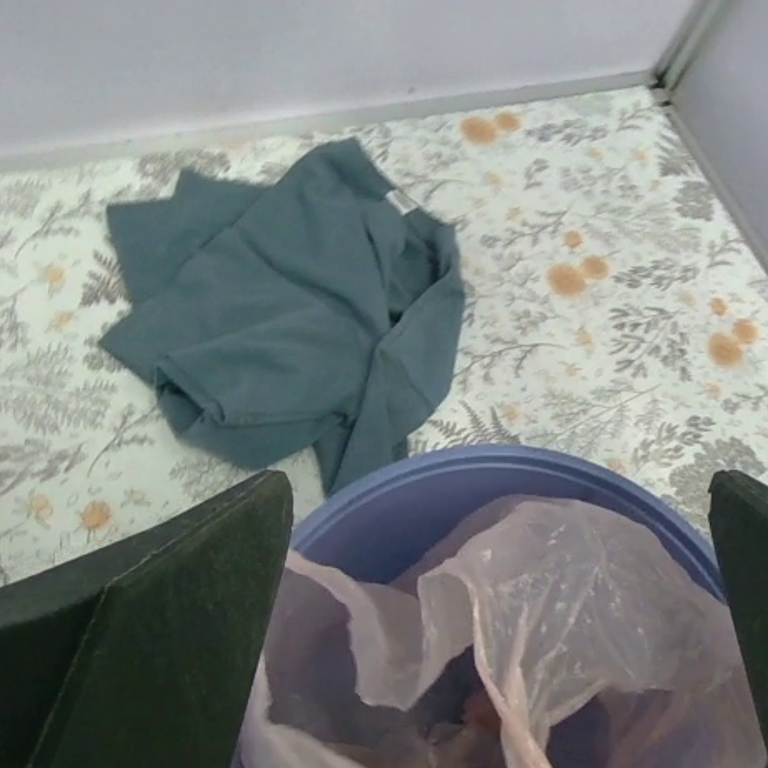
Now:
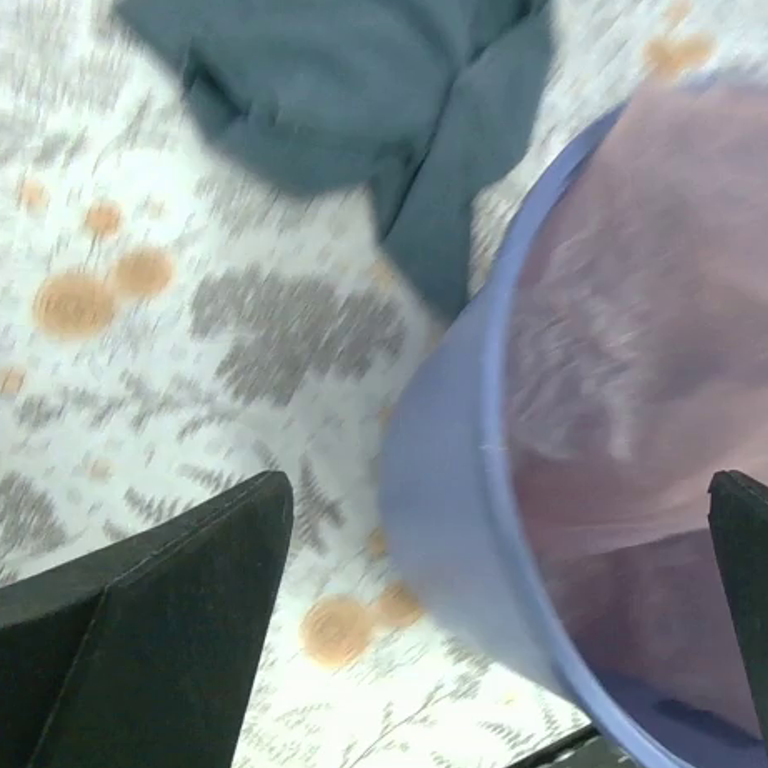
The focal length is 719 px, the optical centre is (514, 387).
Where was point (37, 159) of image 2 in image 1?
[43, 477]
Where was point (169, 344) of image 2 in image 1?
hidden
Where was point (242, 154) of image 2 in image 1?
[205, 442]
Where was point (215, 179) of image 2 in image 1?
[185, 466]
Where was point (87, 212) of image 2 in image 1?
[82, 514]
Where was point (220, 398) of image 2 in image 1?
hidden
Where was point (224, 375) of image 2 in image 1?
hidden
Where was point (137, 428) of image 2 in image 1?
hidden
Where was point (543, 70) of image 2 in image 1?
[459, 312]
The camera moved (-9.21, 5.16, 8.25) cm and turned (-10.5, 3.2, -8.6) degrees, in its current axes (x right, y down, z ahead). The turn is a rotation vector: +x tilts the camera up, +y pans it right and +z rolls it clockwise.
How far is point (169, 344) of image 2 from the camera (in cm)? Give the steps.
In image 1: hidden, so can't triangulate
Depth by eye ≈ 41.5 cm
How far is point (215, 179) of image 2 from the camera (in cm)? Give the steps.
In image 1: (185, 466)
Lens distortion: small
Without the rotation = (185, 466) rotated by (10.5, -3.2, 8.6) degrees = (136, 280)
Disparity in y = 280 − 179 = 101 px
Pixels from centre = 280 − 387 = -107 px
Depth = (focal length × move down − pixels from centre × move ahead) ÷ disparity = (719 × 5.16 − (-107) × 8.25) ÷ 101 = (3710.04 − (-882.75)) ÷ 101 = 4592.79 ÷ 101 = 45.5 cm
